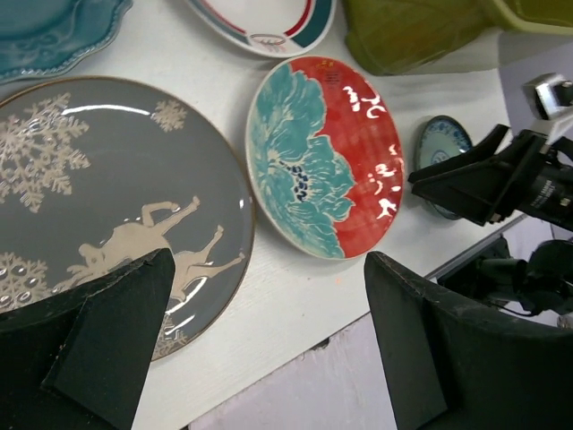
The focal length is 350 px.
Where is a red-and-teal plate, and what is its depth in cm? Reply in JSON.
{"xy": [325, 160], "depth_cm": 38.3}
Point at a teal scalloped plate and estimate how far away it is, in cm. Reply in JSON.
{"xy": [47, 36], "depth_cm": 24.4}
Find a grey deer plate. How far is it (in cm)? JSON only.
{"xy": [116, 174], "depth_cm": 27.1}
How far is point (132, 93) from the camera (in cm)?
27.0
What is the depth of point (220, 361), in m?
0.315
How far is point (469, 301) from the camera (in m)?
0.090
